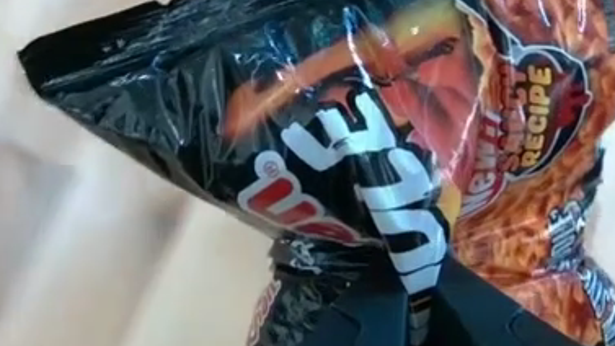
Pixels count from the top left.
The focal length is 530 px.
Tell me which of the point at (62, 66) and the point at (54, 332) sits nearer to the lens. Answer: the point at (62, 66)
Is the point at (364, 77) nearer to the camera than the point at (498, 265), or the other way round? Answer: the point at (364, 77)
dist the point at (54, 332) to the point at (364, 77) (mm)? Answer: 172mm
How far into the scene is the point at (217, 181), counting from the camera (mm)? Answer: 91mm
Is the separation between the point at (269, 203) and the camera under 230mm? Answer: yes
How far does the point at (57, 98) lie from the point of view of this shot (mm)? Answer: 93mm
